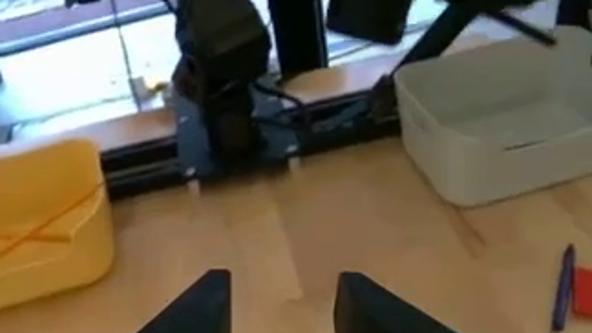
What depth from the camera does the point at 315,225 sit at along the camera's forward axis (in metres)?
0.55

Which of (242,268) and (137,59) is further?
(137,59)

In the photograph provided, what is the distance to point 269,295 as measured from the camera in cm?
49.0

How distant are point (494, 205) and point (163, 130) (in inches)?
15.16

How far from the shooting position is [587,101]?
0.62 metres

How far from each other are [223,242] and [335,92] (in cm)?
27.6

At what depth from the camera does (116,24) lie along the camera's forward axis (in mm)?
3133

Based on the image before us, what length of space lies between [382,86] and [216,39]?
0.620ft

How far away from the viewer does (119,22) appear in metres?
3.12

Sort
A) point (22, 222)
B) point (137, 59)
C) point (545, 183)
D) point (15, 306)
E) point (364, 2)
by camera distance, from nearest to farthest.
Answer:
point (364, 2) → point (15, 306) → point (545, 183) → point (22, 222) → point (137, 59)

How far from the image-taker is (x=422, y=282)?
0.48m

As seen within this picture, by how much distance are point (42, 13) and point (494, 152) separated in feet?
10.70

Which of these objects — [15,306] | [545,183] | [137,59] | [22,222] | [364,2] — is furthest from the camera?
[137,59]

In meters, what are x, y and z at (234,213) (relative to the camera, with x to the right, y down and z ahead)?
(-0.062, 0.046, 0.579)

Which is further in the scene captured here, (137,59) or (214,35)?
(137,59)

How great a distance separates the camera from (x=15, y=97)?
8.752 feet

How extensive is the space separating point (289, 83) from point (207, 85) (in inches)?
8.60

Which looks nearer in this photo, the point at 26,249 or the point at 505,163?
the point at 505,163

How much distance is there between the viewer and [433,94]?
0.62 meters

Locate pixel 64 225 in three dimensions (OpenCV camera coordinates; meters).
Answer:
(-0.237, 0.060, 0.581)

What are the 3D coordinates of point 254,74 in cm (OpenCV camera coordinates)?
(-4.2, -8.9, 57.9)

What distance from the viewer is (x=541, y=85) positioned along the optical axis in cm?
64.9

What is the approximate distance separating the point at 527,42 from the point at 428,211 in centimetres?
20.8
